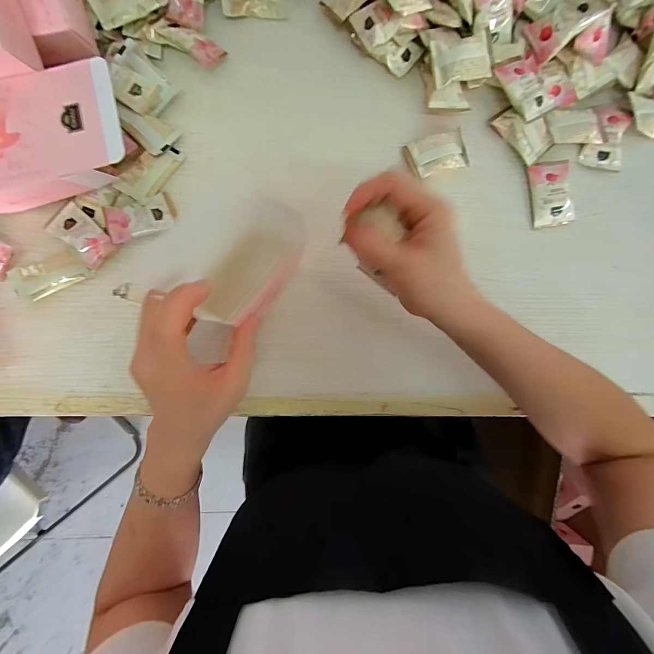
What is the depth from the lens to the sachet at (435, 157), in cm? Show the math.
Edge pixels: (404, 162), (464, 145)
Real span parallel to the image plane ≈ 6.6 cm
Apparent span = sqrt((464 - 404)^2 + (162 - 145)^2) = 62 px
Focal length ≈ 320 px
Distance from the camera = focal length * real span / apparent span = 320 * 6.6 / 62 = 34.1 cm
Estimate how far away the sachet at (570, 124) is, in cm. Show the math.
Edge pixels: (547, 126), (599, 126)
Real span parallel to the image plane ≈ 5.4 cm
Apparent span = 599 - 547 = 52 px
Distance from the camera = focal length * real span / apparent span = 320 * 5.4 / 52 = 33.2 cm
